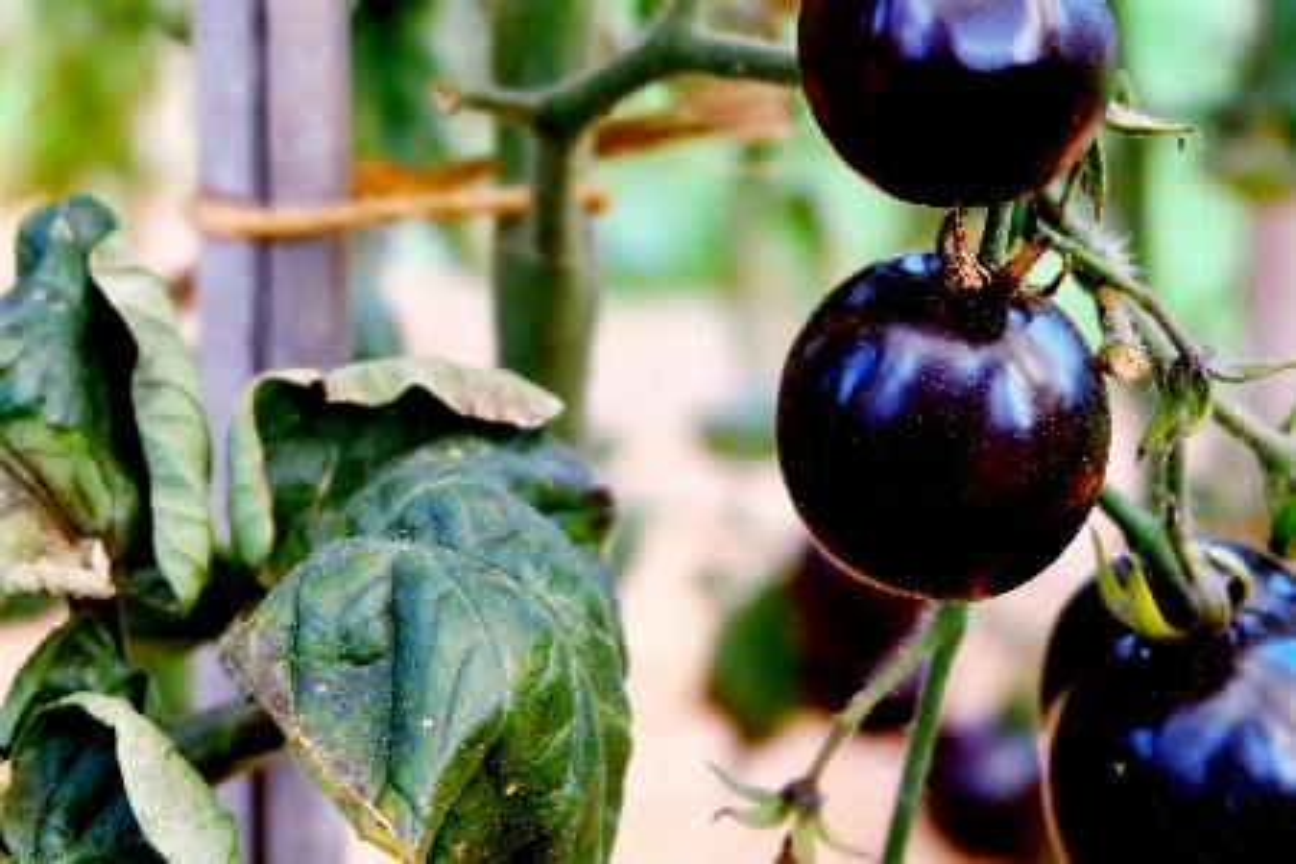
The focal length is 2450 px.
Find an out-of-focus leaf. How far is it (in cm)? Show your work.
Location: (162, 421)
Opposite edges: (119, 234), (188, 609)
Apparent size = √((188 − 119)² + (609 − 234)²) = 381 px
Real size ≈ 5.3 cm
Depth = focal length × real size ÷ apparent size = 2450 × 5.3 ÷ 381 = 34.1 cm
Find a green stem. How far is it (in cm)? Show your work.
Location: (879, 689)
Opposite edges: (804, 779), (948, 614)
Apparent size = √((948 − 804)² + (779 − 614)²) = 219 px
Real size ≈ 3.0 cm
Depth = focal length × real size ÷ apparent size = 2450 × 3.0 ÷ 219 = 33.6 cm
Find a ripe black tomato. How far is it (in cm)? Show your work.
Location: (940, 433)
Opposite edges: (816, 312), (1064, 548)
Apparent size = √((1064 − 816)² + (548 − 312)²) = 342 px
Real size ≈ 4.2 cm
Depth = focal length × real size ÷ apparent size = 2450 × 4.2 ÷ 342 = 30.1 cm
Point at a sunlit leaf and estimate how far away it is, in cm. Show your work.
Location: (367, 433)
Opposite edges: (231, 470), (560, 407)
Apparent size = √((560 − 231)² + (470 − 407)²) = 335 px
Real size ≈ 4.8 cm
Depth = focal length × real size ÷ apparent size = 2450 × 4.8 ÷ 335 = 35.1 cm
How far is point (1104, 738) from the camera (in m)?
0.342
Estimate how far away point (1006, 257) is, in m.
0.306
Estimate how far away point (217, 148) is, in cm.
40.2
